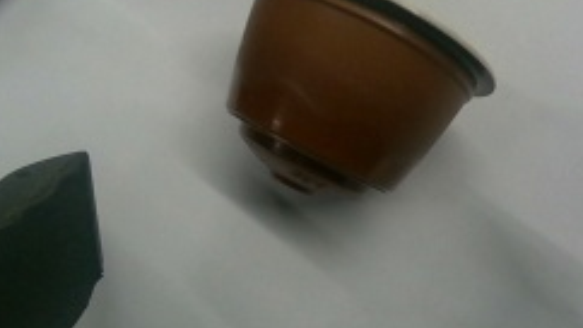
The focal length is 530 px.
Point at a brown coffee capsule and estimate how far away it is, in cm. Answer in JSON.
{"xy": [345, 75], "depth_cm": 8.7}
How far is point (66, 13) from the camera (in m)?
0.14
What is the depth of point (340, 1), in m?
0.09
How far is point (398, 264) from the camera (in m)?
0.12
